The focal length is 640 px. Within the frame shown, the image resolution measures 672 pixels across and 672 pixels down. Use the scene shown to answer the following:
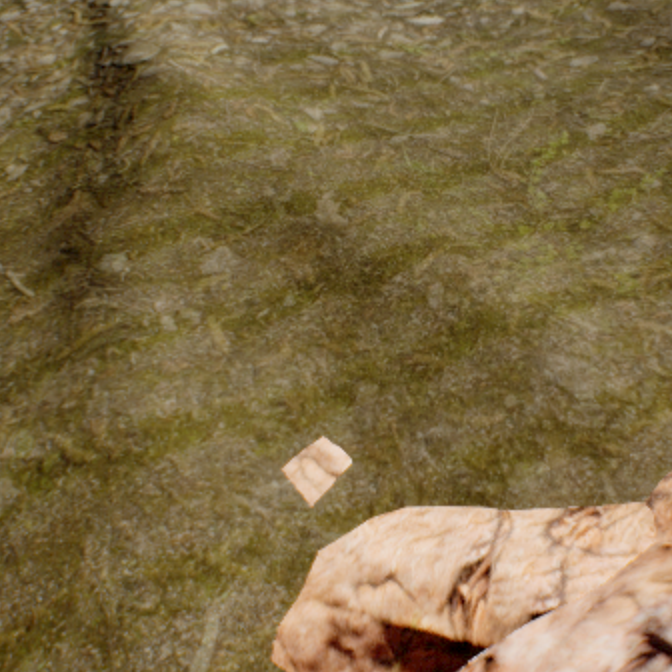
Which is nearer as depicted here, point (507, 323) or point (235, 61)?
point (507, 323)

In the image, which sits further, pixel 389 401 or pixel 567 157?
pixel 567 157

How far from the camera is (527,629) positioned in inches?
382

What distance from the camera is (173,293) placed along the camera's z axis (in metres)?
17.3

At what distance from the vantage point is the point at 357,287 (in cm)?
1637

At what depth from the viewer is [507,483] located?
12.1 meters

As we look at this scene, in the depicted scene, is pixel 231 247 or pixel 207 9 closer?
pixel 231 247

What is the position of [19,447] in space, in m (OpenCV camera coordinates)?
(-6.50, 2.24, 15.15)

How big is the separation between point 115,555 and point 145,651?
1.86 metres

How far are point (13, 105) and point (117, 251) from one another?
11.5 meters

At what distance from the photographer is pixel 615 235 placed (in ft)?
52.0

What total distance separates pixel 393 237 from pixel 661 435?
28.1ft

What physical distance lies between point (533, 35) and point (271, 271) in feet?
53.2

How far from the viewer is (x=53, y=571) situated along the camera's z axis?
1301cm

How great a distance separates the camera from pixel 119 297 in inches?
684

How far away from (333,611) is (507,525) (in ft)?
10.7

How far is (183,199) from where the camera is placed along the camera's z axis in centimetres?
1929

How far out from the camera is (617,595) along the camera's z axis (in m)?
9.16

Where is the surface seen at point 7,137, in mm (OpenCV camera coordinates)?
(-11377, -7182, 24438)

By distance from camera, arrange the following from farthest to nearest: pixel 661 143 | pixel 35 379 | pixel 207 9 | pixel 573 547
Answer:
pixel 207 9 > pixel 661 143 > pixel 35 379 > pixel 573 547

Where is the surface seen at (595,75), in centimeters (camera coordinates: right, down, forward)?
(942, -952, 2136)

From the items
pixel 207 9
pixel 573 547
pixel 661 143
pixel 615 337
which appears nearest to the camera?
pixel 573 547

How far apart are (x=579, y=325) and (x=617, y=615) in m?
6.92
